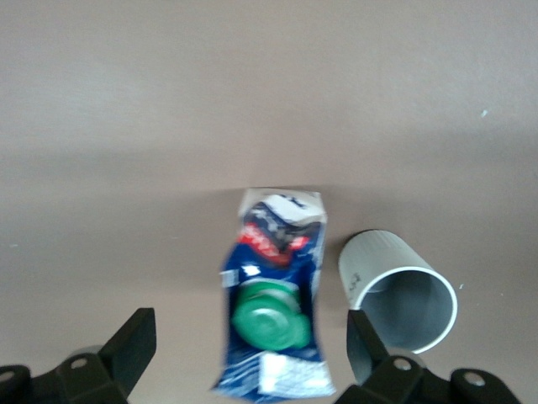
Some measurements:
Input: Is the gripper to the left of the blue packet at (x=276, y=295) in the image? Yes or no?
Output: yes
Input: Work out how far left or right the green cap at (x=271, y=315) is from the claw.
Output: 0.010 meters to the right, more or less.
